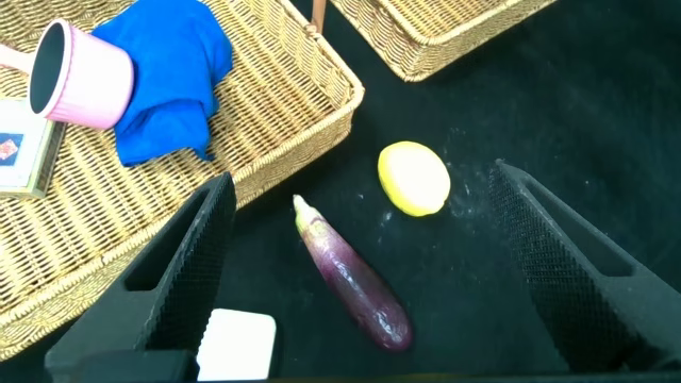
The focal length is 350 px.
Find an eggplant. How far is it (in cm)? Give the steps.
Pixel: (355, 283)
Endpoints: (293, 203), (406, 348)
Size in pixels = sqrt((406 - 293)^2 + (348 - 203)^2) = 184 px
True size: about 16.9 cm
Depth = focal length * true size / size in pixels = 350 * 16.9 / 184 = 32.1 cm
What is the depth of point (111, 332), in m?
0.065
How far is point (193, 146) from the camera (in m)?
0.316
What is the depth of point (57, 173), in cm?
32.8
